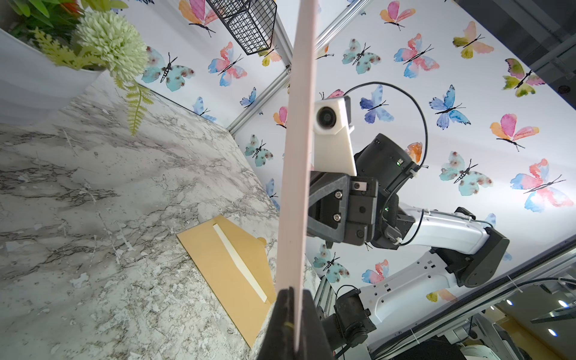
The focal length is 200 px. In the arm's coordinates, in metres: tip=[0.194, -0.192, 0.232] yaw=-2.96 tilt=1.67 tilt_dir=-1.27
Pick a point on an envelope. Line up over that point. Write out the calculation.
Envelope: pixel (229, 258)
Where the gripper would land: below the picture
Gap right in the picture: about 0.062 m
Gap up in the picture: about 0.280 m
Picture right, in the arm's axes = (cos(yaw), sin(yaw)) = (cos(-2.96), sin(-2.96)) = (-0.984, -0.181)
Picture up, in the arm's axes = (-sin(yaw), cos(yaw)) = (0.181, -0.984)
Move = gap right * picture right + gap up * picture up = 0.062 * (-0.984, -0.181) + 0.280 * (0.181, -0.984) = (-0.010, -0.287) m
New position = tip + move = (0.194, -0.192) + (-0.010, -0.287) = (0.184, -0.479) m
Length of the move = sqrt((-0.010)^2 + (-0.287)^2) = 0.287 m
Lined up to begin with (within 0.02 m)? 0.287 >= 0.02, so no
